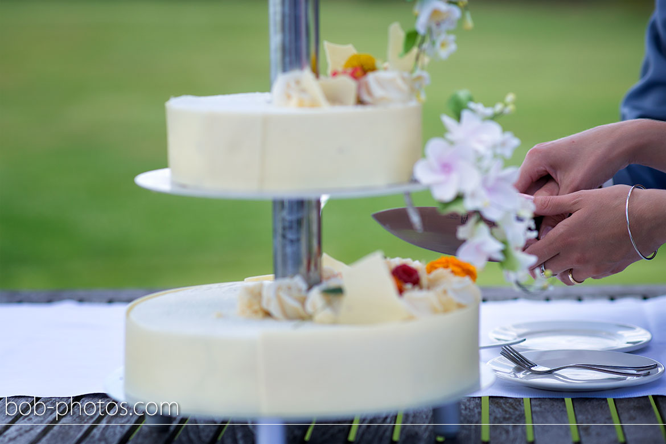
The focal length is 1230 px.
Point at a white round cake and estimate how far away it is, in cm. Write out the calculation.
Position in the image: (290, 360)
Endpoints: (127, 352), (476, 368)
Size in pixels = √((476 - 127)² + (368 - 352)²) = 349 px
Physical size ≈ 28.5 cm
Distance = focal length × physical size / size in pixels = 1230 × 28.5 / 349 = 100.4 cm
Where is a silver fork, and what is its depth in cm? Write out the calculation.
Position in the image: (602, 365)
Endpoints: (504, 348), (655, 366)
Size in pixels = √((655 - 504)² + (366 - 348)²) = 152 px
Physical size ≈ 15.3 cm
Distance = focal length × physical size / size in pixels = 1230 × 15.3 / 152 = 123.8 cm
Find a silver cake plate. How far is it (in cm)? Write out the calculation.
Position in the image: (180, 189)
Endpoints: (134, 180), (422, 189)
Size in pixels = √((422 - 134)² + (189 - 180)²) = 288 px
Physical size ≈ 23.6 cm
Distance = focal length × physical size / size in pixels = 1230 × 23.6 / 288 = 100.8 cm
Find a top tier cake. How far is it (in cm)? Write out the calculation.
Position in the image: (306, 128)
Endpoints: (168, 156), (420, 105)
Size in pixels = √((420 - 168)² + (156 - 105)²) = 257 px
Physical size ≈ 21.3 cm
Distance = focal length × physical size / size in pixels = 1230 × 21.3 / 257 = 101.9 cm
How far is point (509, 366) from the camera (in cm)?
123.3
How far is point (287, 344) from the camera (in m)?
0.99
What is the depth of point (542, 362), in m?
1.24
